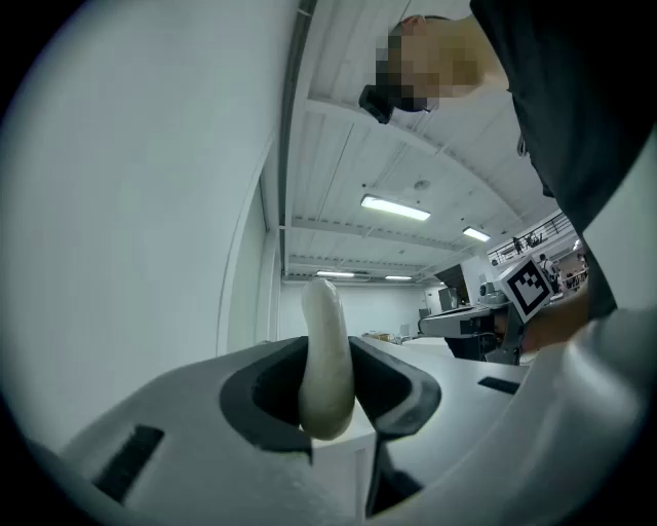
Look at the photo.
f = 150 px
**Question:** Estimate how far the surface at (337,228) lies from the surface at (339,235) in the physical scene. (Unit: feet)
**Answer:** 1.7

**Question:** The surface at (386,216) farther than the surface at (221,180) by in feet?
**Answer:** 8.2

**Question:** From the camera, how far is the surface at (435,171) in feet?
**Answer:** 5.9

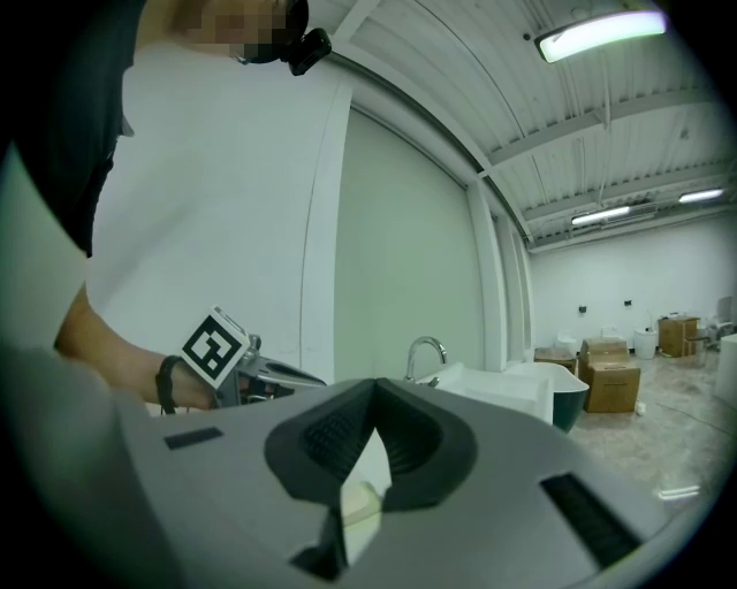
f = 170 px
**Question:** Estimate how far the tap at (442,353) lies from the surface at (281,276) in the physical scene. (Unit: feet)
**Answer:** 1.7

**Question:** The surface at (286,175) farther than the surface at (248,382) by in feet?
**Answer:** 1.0

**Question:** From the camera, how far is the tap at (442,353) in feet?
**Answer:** 1.6

